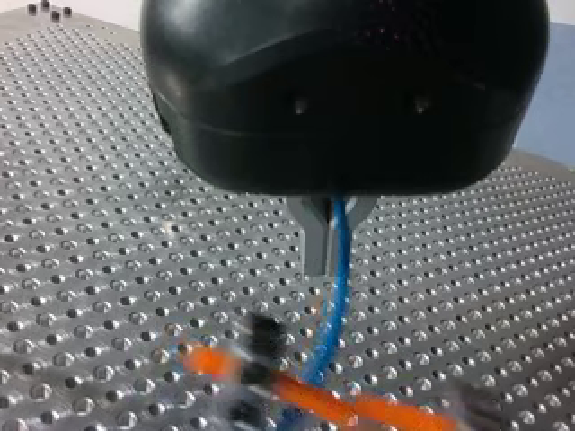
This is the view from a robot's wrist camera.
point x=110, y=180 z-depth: 0.399 m
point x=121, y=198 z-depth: 0.383 m
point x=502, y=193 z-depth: 0.561 m
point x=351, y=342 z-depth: 0.319 m
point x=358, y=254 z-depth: 0.401 m
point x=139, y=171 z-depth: 0.421 m
